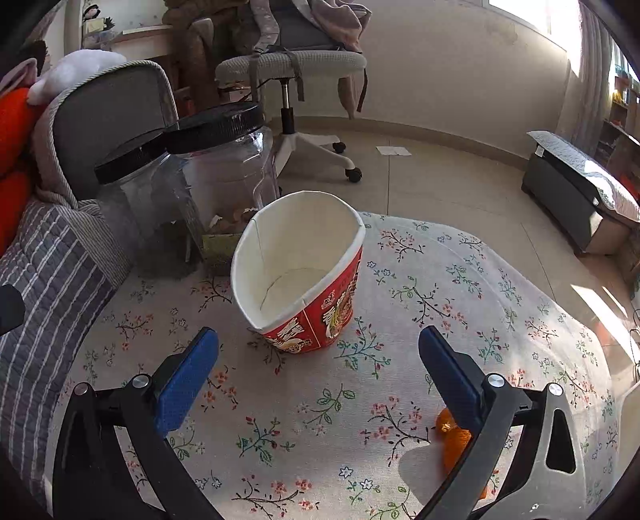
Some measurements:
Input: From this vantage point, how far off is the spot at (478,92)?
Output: 98.5 centimeters.
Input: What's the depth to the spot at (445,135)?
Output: 125.9 centimeters.
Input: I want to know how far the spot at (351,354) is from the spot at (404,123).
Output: 154.1 centimeters.
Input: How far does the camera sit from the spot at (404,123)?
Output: 130.5 centimeters.
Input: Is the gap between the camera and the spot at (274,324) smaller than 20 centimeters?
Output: Yes.
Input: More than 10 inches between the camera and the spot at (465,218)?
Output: Yes.
